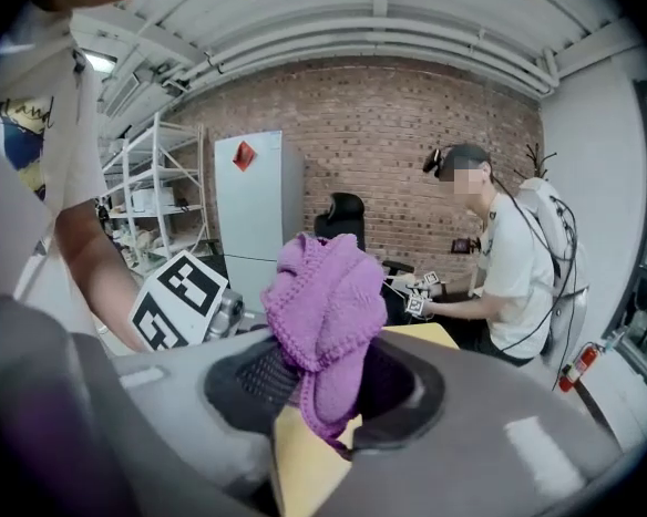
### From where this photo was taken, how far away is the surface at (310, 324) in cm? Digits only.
8.6

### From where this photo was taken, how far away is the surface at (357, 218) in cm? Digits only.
118.1

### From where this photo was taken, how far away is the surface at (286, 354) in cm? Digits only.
8.3

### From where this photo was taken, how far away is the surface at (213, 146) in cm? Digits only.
145.6

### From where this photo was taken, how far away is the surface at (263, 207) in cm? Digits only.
98.6

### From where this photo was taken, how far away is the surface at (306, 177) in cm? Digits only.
142.0

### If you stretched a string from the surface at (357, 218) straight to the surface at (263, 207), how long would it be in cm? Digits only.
65.6

